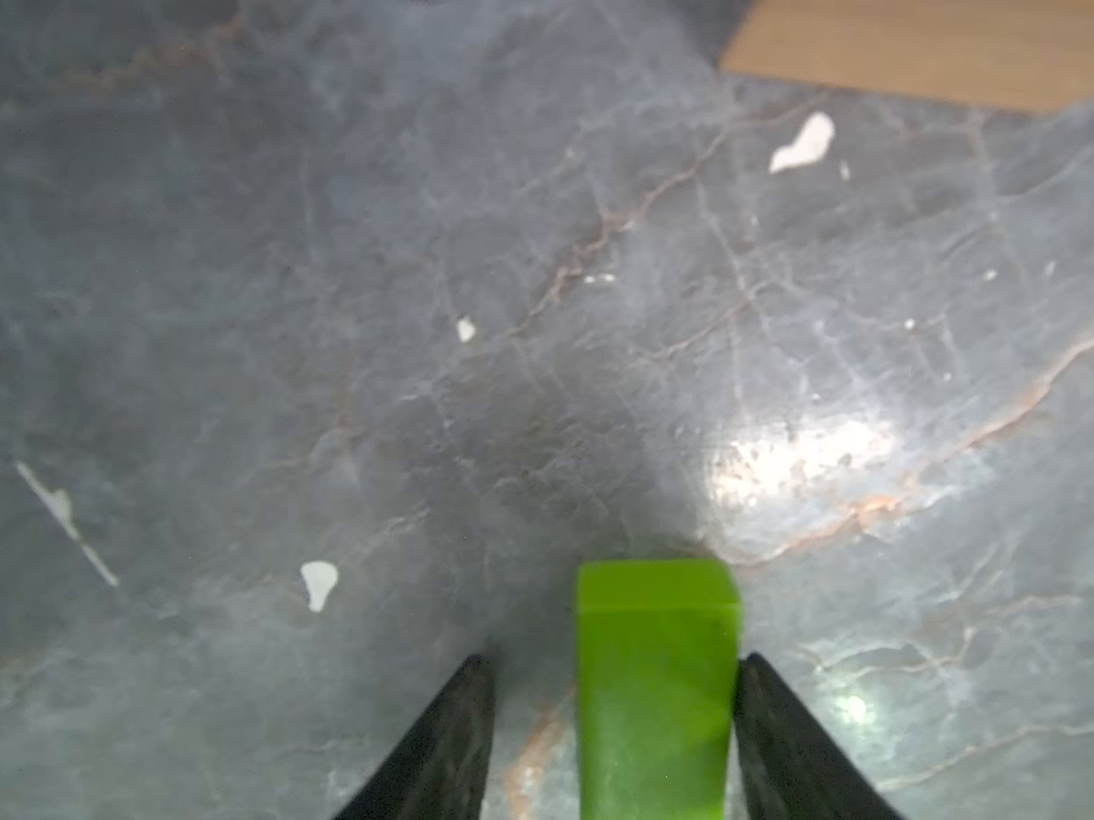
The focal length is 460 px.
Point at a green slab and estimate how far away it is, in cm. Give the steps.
Pixel: (658, 610)
Edges: (578, 689), (733, 689)
Size in the image = 733 - 578 = 155 px
Physical size ~ 2.8 cm
Depth = focal length * physical size / size in the image = 460 * 2.8 / 155 = 8.3 cm
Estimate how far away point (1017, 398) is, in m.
0.091
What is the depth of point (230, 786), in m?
0.100
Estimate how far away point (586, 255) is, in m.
0.079
